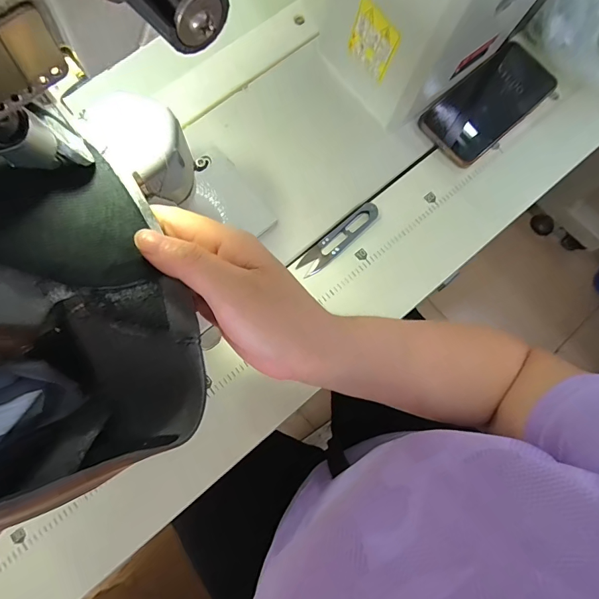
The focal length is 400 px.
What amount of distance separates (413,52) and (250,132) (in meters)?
0.176

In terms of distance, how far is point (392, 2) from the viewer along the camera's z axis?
321 millimetres

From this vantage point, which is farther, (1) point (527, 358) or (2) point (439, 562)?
(1) point (527, 358)

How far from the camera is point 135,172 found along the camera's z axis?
219 mm

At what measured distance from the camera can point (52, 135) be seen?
0.605 feet

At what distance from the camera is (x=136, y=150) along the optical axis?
22.1 centimetres

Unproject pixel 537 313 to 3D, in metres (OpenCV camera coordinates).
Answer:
(0.721, 0.041, 1.202)

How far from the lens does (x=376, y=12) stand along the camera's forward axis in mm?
337

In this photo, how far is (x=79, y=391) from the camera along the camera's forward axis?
0.268 m

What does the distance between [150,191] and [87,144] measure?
3.9 centimetres

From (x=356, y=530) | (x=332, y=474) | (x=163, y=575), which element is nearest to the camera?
(x=356, y=530)

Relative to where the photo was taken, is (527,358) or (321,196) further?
(321,196)

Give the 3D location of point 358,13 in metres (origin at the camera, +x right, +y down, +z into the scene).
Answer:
(0.053, -0.256, 0.355)

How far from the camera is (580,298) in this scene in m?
1.195

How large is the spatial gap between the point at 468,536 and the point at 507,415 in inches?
5.62

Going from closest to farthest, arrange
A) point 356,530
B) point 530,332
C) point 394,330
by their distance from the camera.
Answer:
point 356,530
point 394,330
point 530,332

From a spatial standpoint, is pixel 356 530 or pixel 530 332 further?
pixel 530 332

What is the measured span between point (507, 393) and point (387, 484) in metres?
0.134

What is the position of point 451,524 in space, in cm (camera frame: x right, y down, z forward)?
(7.7, 11.4, 20.0)

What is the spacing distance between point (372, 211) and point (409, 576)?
314 mm

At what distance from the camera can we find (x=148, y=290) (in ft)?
0.672

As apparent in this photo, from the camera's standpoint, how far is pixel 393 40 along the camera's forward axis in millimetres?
345

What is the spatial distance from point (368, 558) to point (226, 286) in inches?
6.34
